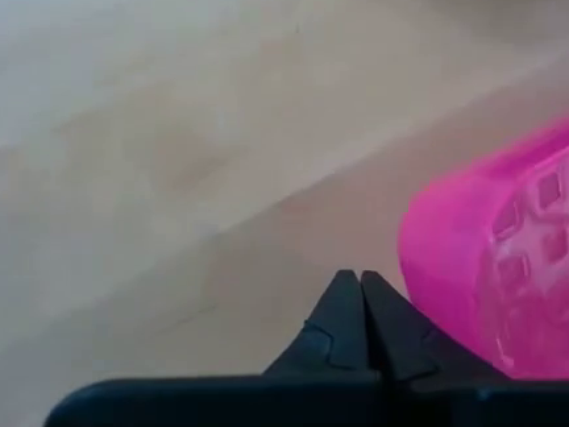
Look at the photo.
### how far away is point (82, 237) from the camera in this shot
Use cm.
I'd estimate 11 cm.

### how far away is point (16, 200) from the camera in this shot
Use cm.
I'd estimate 11 cm.

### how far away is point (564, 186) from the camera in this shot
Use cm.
I'd estimate 12 cm.

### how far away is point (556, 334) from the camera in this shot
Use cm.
I'd estimate 12 cm.

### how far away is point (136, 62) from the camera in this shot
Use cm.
I'd estimate 12 cm.

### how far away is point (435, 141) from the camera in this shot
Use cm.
I'd estimate 13 cm.

